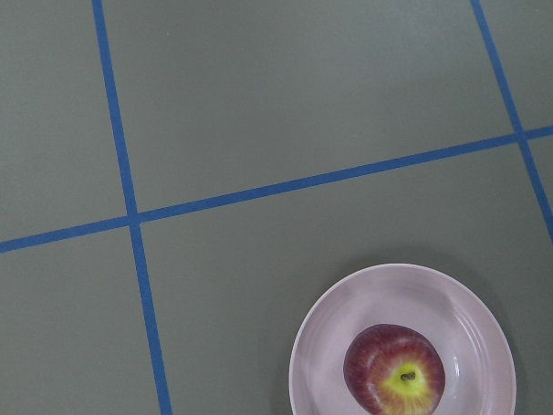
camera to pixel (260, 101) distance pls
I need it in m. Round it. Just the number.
0.43
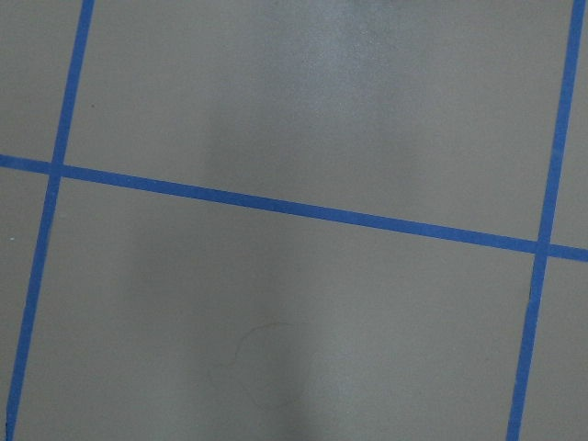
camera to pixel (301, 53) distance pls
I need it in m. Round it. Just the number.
0.36
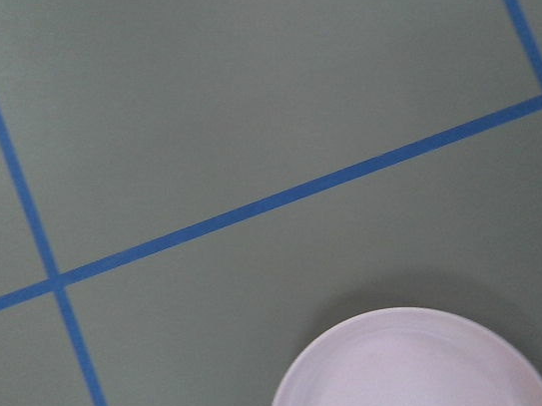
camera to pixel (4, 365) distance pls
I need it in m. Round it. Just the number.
0.36
